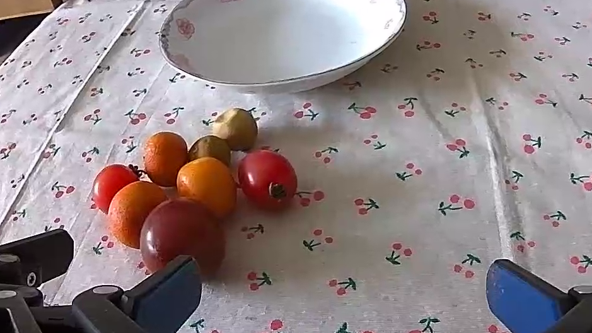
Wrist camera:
Prompt: The small orange at <205, 181> is fixed. To meet it, should the white flowered plate at <272, 28> go farther from the camera or closer to the camera? Reply with one of those two words.
Response: closer

Prompt: how far and which way, in camera directions (left/right, up/down, forward/back), is the dark red tomato at <268, 184> from the small orange at <205, 181>? (Unit: meters)
Response: right 0.032, down 0.001 and forward 0.003

Prompt: Please state whether the dark red tomato at <268, 184> is down or up from the white flowered plate at <272, 28> in the image frame.
Response: down

Prompt: Quick one: the dark red tomato at <268, 184> wider than 0.07m? True or false?
Response: false

